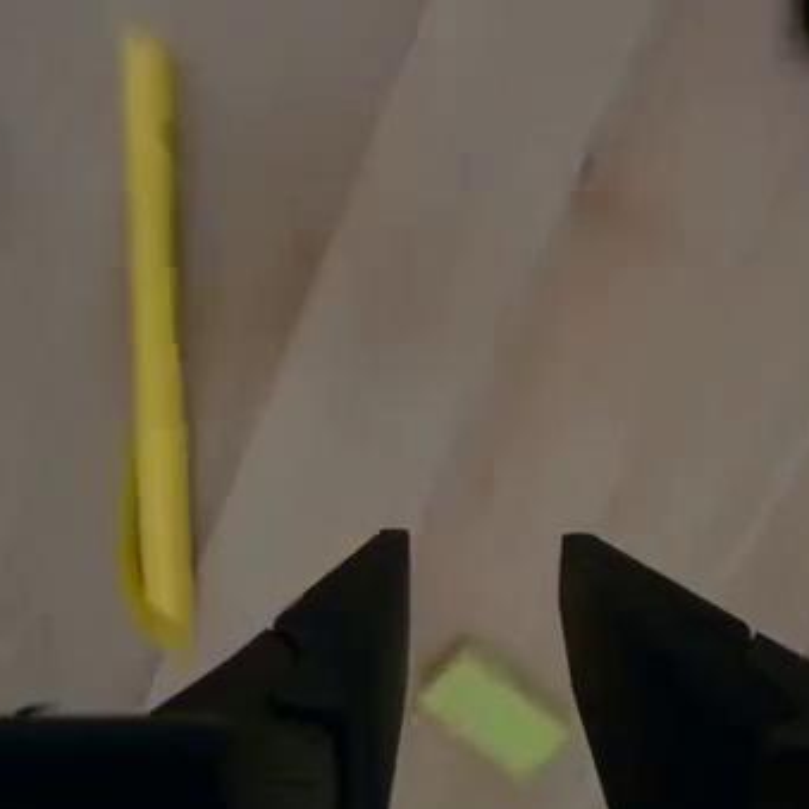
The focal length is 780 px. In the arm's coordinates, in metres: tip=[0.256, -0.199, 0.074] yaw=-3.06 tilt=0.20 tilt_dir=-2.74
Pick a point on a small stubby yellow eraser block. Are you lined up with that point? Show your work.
Small stubby yellow eraser block: at (492, 712)
Going straight down, the gripper lands at: (397, 415)
Error right in the image ≈ 0.026 m
Error up in the image ≈ -0.090 m
Image right, in the arm's axes = (cos(yaw), sin(yaw)) = (cos(-3.06), sin(-3.06)) = (-0.997, -0.082)
Image up, in the arm's axes = (-sin(yaw), cos(yaw)) = (0.082, -0.997)
Move = error right × image right + error up × image up = 0.026 × (-0.997, -0.082) + (-0.090) × (0.082, -0.997) = (-0.033, 0.088) m
Goal = tip + move = (0.256, -0.199) + (-0.033, 0.088) = (0.223, -0.111) m
Length of the move = √((-0.033)² + 0.088²) = 0.094 m
Lined up (within 0.02 m)? 0.094 ≥ 0.02, so no
